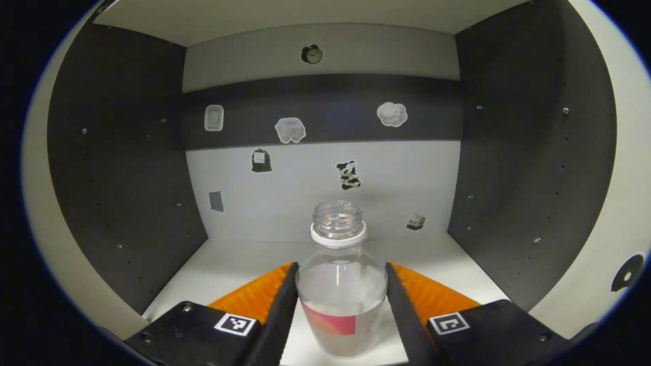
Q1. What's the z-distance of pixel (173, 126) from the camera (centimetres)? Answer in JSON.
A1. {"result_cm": 29.4}

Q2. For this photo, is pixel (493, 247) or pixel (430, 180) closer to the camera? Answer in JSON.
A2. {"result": "pixel (493, 247)"}

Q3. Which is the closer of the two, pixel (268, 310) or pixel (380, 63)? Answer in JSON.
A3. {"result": "pixel (268, 310)"}

